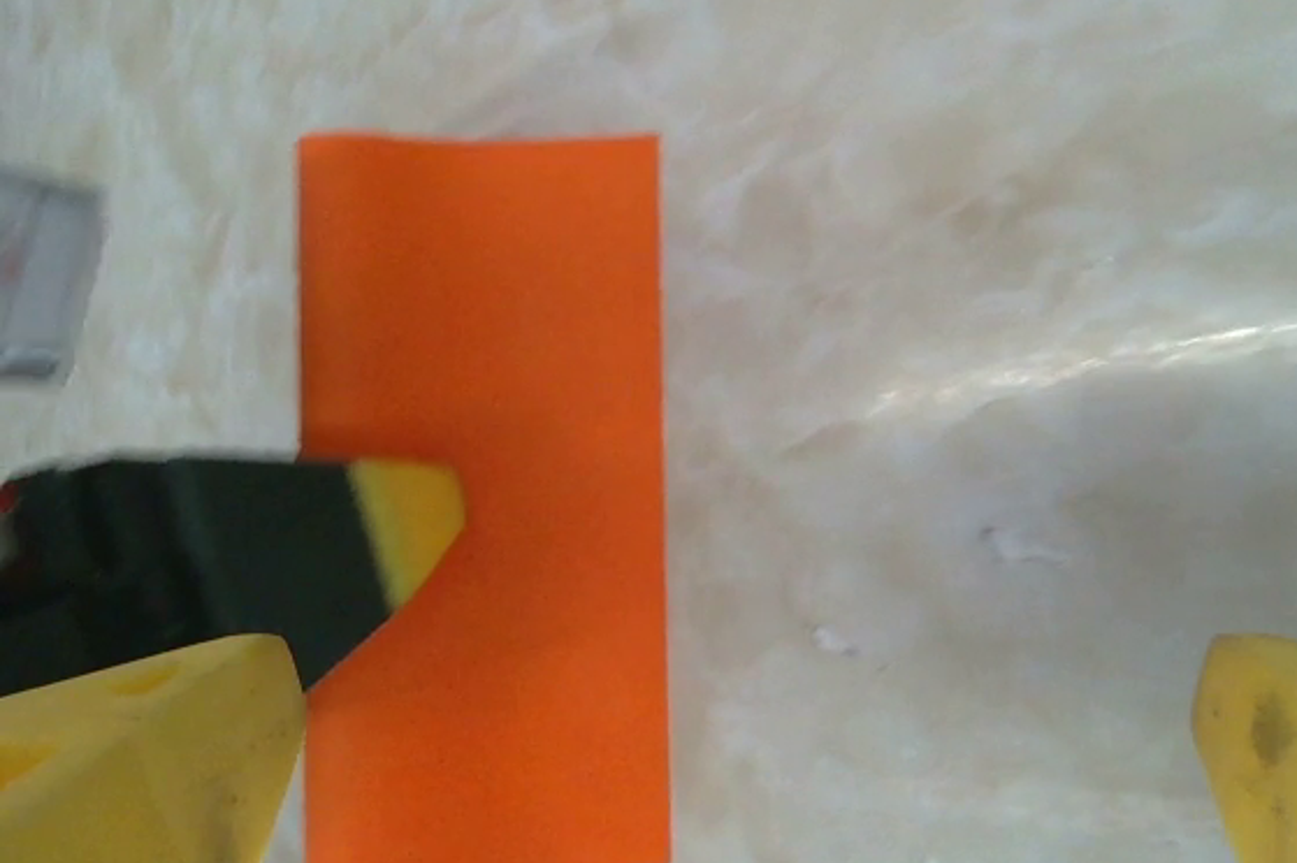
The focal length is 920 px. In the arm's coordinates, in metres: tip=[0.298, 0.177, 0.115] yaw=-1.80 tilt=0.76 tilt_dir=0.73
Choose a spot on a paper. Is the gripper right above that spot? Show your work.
Paper: at (511, 328)
Spot straight below the gripper: (1077, 497)
Gap right in the picture ≈ -0.142 m
Gap up in the picture ≈ 0.031 m
Picture right, in the arm's axes = (cos(yaw), sin(yaw)) = (cos(-1.80), sin(-1.80)) = (-0.227, -0.974)
Picture up, in the arm's axes = (-sin(yaw), cos(yaw)) = (0.974, -0.227)
Move = gap right × picture right + gap up × picture up = -0.142 × (-0.227, -0.974) + 0.031 × (0.974, -0.227) = (0.062, 0.131) m
New position = tip + move = (0.298, 0.177) + (0.062, 0.131) = (0.360, 0.308) m
Length of the move = √(0.062² + 0.131²) = 0.145 m
Lined up (within 0.02 m)? 0.145 ≥ 0.02, so no
